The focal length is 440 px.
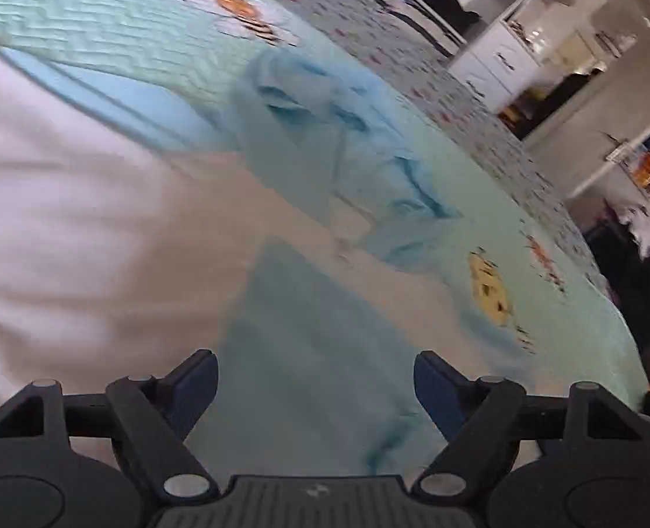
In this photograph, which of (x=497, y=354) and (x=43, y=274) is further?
(x=497, y=354)

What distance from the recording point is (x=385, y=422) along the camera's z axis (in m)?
0.21

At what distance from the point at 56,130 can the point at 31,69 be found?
0.06 metres

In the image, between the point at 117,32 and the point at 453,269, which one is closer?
the point at 117,32

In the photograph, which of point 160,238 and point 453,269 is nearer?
point 160,238

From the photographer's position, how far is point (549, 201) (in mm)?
1105

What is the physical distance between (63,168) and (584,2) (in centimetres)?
329.5

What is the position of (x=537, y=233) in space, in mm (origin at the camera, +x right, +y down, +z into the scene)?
(390, -54, 735)

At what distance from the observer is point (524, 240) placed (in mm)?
628

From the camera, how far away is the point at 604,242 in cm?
165.6

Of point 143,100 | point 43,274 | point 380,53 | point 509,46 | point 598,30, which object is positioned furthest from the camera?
point 598,30

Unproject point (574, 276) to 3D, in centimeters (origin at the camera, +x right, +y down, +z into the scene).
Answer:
(51.1, 2.8, 79.1)

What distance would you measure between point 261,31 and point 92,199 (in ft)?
1.14

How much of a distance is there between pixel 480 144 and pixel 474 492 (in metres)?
0.93

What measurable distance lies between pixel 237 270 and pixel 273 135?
5.23 inches

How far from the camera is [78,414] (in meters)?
0.08

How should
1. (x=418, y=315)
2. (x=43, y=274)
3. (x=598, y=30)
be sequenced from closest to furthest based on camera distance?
(x=43, y=274), (x=418, y=315), (x=598, y=30)

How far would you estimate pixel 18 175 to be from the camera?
0.15 m

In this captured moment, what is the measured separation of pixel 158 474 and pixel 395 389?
0.601ft

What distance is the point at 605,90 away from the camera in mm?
2519

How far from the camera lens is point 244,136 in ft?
0.90

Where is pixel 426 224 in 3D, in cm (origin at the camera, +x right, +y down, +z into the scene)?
(9.0, -3.5, 38.0)

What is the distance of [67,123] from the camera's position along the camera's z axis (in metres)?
0.18
